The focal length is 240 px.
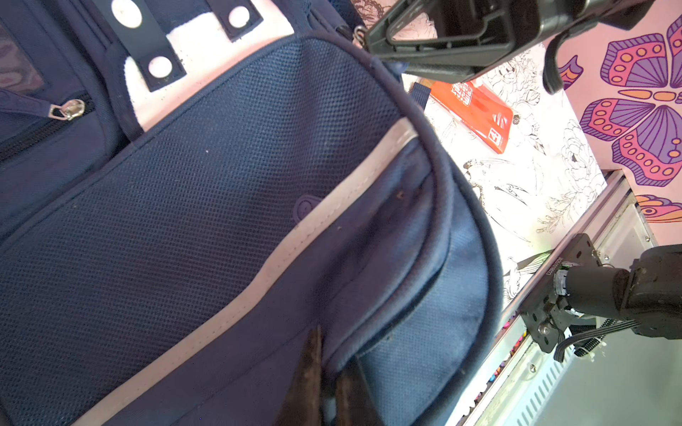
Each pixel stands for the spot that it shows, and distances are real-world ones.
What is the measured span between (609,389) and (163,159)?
2.100 ft

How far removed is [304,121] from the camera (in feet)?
0.37

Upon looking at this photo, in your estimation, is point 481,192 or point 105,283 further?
point 481,192

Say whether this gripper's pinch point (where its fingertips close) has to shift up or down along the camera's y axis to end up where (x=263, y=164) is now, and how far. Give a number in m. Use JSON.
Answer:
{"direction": "up", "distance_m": 0.071}

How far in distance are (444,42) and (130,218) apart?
194mm

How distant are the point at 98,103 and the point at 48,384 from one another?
0.14m

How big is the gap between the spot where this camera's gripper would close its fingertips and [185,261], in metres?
0.08

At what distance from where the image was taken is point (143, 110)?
0.14 m

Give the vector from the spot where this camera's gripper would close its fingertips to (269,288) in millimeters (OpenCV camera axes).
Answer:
(-27, -15, 21)

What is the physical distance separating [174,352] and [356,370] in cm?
10.4

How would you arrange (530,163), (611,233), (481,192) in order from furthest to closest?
(611,233)
(530,163)
(481,192)

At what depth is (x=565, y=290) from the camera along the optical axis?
1.114 ft

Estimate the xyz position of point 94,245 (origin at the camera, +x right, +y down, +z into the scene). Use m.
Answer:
(-0.122, 0.018, 0.125)

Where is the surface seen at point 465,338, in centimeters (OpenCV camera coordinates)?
(4.8, 4.3, 8.4)

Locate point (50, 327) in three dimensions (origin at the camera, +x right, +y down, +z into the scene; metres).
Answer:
(-0.142, 0.057, 0.122)

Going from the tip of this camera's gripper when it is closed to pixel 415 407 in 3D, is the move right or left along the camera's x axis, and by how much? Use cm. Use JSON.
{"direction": "right", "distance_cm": 3.0}

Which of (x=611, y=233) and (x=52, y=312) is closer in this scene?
(x=52, y=312)

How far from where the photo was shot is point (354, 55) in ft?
0.34

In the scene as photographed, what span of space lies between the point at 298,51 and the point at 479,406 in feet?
1.30

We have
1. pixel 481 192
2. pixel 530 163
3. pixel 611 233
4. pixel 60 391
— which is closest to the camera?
pixel 60 391

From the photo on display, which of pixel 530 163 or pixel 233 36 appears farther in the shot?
pixel 530 163

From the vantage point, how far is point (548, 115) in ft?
1.39

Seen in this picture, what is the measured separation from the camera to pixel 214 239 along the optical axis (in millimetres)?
123

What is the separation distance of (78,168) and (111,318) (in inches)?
3.15

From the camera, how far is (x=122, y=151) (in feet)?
0.42

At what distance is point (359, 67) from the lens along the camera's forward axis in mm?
102

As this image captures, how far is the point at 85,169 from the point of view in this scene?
0.442 feet
